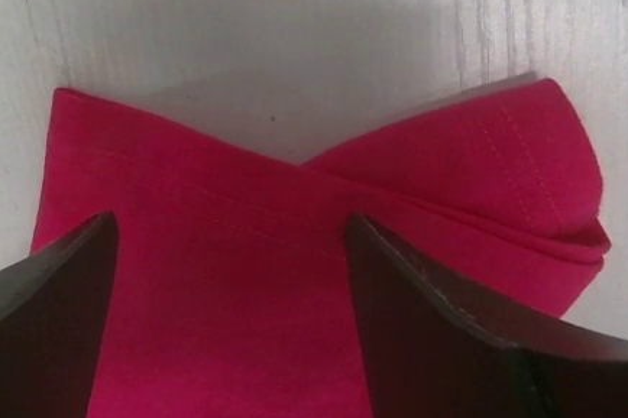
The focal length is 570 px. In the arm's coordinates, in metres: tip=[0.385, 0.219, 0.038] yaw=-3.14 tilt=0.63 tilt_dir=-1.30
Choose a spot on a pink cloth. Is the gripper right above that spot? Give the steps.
Pink cloth: at (227, 398)
Spot straight below the gripper: (237, 209)
Gap right in the image ≈ -0.003 m
Gap up in the image ≈ -0.064 m
Image right, in the arm's axes = (cos(yaw), sin(yaw)) = (cos(-3.14), sin(-3.14)) = (-1.000, -0.002)
Image up, in the arm's axes = (-sin(yaw), cos(yaw)) = (0.002, -1.000)
Move = gap right × image right + gap up × image up = -0.003 × (-1.000, -0.002) + (-0.064) × (0.002, -1.000) = (0.003, 0.064) m
Target = tip + move = (0.385, 0.219) + (0.003, 0.064) = (0.388, 0.283) m
Length of the move = √(0.003² + 0.064²) = 0.064 m
Lined up (within 0.02 m)? 0.064 ≥ 0.02, so no
